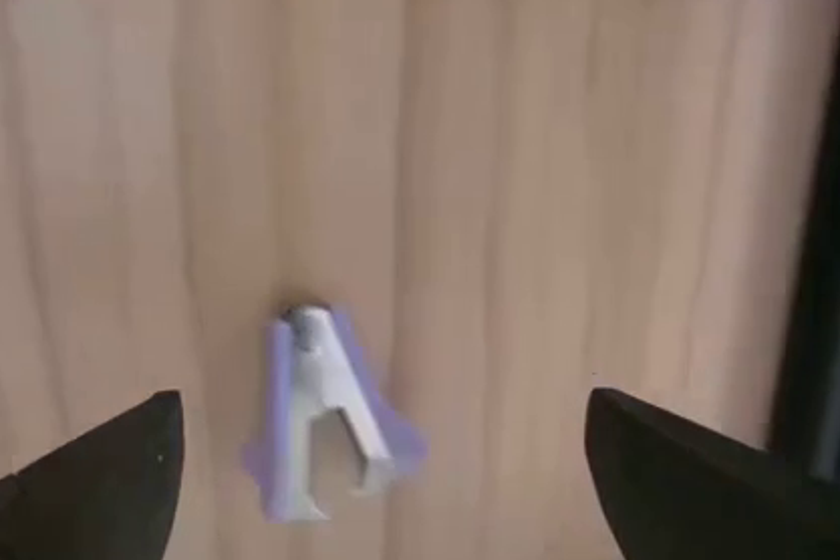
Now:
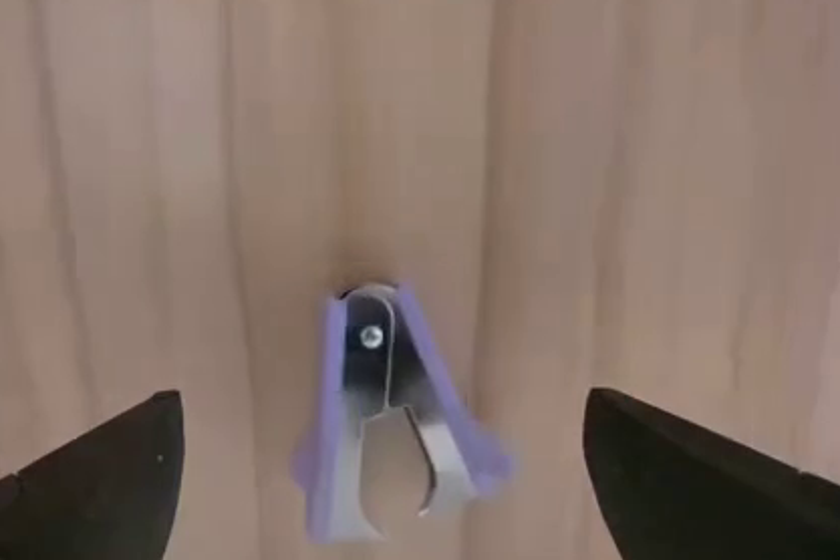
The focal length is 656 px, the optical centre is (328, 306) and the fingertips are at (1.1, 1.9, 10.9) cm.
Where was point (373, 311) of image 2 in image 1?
[313, 323]
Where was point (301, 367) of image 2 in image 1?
[248, 374]
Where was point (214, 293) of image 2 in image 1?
[171, 310]
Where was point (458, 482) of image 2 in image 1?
[384, 465]
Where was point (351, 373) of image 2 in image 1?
[296, 377]
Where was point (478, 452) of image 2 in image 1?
[398, 440]
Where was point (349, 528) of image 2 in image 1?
[299, 509]
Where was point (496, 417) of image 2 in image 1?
[411, 411]
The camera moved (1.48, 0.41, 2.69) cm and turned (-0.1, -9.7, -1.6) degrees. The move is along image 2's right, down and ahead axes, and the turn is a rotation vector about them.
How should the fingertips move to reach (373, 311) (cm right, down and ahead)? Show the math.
Same point in image 1: (313, 323)
Lens distortion: small
Corrected for the turn = (313, 323) rotated by (0.1, 9.7, 1.6) degrees = (424, 323)
Shift in x = 424 - 373 = 51 px
Pixels from centre = 424 - 328 = 96 px
Depth = (focal length * move right - pixels from centre * move ahead) / shift = (656 * 1.48 - 96 * 2.69) / 51 = (970.88 - 258.24) / 51 = 712.64 / 51 = 14.0 cm
Right of the camera = (x - centre x) * depth / focal length = (373 - 328) * 14.0 / 656 = 1.0 cm
Down from the camera = (y - centre y) * depth / focal length = (311 - 306) * 14.0 / 656 = 0.1 cm
Offset = (right, down, depth) - fingertips = (1.0, 0.1, 14.0) - (1.1, 1.9, 10.9) = (-0.1, -1.8, 3.1) cm
Between the fingers? no
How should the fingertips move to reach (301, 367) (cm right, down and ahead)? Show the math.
Same point in image 1: (248, 374)
Lens distortion: small
Corrected for the turn = (248, 374) rotated by (0.1, 9.7, 1.6) degrees = (358, 372)
Shift in x = 358 - 301 = 57 px
Pixels from centre = 358 - 328 = 30 px
Depth = (focal length * move right - pixels from centre * move ahead) / shift = (656 * 1.48 - 30 * 2.69) / 57 = (970.88 - 80.7) / 57 = 890.18 / 57 = 15.6 cm
Right of the camera = (x - centre x) * depth / focal length = (301 - 328) * 15.6 / 656 = -0.6 cm
Down from the camera = (y - centre y) * depth / focal length = (367 - 306) * 15.6 / 656 = 1.5 cm
Offset = (right, down, depth) - fingertips = (-0.6, 1.5, 15.6) - (1.1, 1.9, 10.9) = (-1.7, -0.4, 4.7) cm
Between the fingers? no
